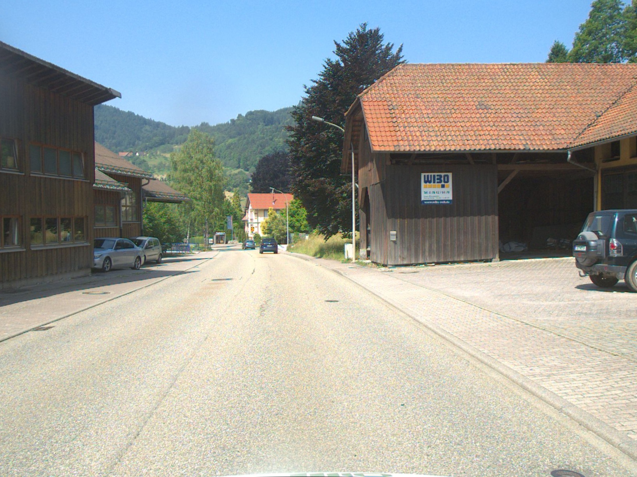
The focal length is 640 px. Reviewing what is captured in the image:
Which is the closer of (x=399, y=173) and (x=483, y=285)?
(x=483, y=285)

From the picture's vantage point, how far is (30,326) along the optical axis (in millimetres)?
11883

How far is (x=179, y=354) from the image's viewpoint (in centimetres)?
832

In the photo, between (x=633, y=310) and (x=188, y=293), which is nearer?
(x=633, y=310)

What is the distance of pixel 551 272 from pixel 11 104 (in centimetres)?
1823

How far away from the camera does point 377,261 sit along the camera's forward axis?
29.6 m

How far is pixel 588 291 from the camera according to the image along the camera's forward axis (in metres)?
15.3

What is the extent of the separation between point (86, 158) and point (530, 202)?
2311cm

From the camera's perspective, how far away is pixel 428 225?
27021mm

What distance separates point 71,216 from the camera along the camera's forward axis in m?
24.2

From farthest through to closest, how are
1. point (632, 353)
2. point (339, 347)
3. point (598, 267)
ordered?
point (598, 267)
point (339, 347)
point (632, 353)

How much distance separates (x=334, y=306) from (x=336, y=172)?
1127 inches

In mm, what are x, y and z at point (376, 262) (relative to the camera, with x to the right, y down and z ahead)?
(2716, 1104, 30320)

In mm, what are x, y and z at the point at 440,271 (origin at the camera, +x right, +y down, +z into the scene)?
(4525, 1173, 23919)

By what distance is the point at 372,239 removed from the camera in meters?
30.6

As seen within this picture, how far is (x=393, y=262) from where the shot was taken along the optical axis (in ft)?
88.5

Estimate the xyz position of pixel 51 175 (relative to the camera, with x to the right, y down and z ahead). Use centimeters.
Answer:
(-959, -215, 2288)

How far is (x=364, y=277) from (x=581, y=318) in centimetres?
1265

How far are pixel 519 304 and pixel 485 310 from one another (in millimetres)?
1330

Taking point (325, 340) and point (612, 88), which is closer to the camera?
point (325, 340)

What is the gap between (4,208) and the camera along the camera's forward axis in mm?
20047

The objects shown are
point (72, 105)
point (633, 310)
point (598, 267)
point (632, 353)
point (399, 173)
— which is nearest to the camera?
point (632, 353)

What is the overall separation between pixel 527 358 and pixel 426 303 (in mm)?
6477
